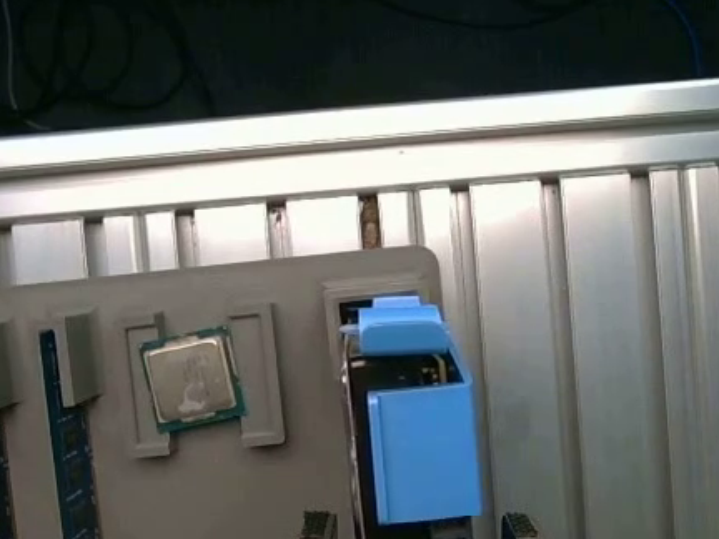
> For this image, determine the depth of pixel (145, 52). In mm, please.
It's 1124 mm away.
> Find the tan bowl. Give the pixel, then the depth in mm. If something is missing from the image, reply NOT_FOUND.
NOT_FOUND
> What's the distance from my viewpoint to the grey holder plate at (292, 483)? In mm, please. If something is missing from the image, reply NOT_FOUND.
I'd estimate 277 mm.
> Please report the distance between the lens and the ribbed metal table at (681, 376). In mm, please. If something is missing from the image, reply NOT_FOUND.
The depth is 284 mm.
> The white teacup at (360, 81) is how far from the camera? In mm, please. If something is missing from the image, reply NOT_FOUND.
NOT_FOUND
